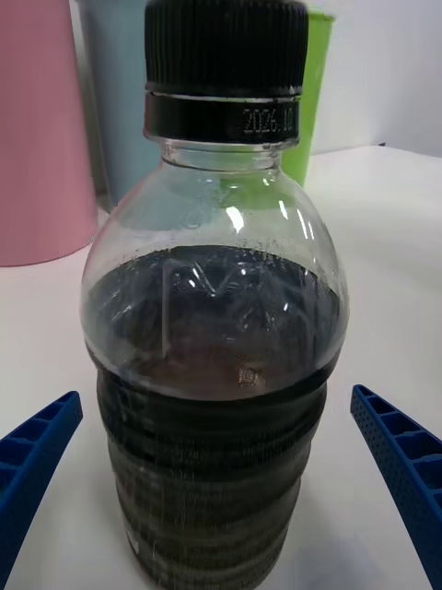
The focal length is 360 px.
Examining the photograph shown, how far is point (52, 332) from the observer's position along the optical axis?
0.889ft

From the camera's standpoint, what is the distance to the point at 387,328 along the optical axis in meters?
0.285

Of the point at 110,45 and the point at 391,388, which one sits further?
the point at 110,45

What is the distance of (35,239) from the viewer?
0.346 metres

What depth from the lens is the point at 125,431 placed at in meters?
0.089

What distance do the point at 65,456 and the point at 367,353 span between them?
20.4cm

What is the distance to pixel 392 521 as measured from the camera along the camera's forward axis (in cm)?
16.5

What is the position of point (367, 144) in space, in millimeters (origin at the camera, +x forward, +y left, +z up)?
(881, -363, 374)

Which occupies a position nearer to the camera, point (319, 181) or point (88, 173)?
point (88, 173)

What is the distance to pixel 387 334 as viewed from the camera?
279 millimetres

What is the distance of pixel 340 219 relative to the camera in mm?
484

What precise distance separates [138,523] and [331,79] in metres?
0.818

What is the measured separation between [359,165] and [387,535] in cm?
71.5

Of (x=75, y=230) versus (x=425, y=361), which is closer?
(x=425, y=361)

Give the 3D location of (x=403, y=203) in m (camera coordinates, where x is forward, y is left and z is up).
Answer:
(0.549, -0.281, 0.143)

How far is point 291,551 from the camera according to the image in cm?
15.3

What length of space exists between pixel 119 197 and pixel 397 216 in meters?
0.373
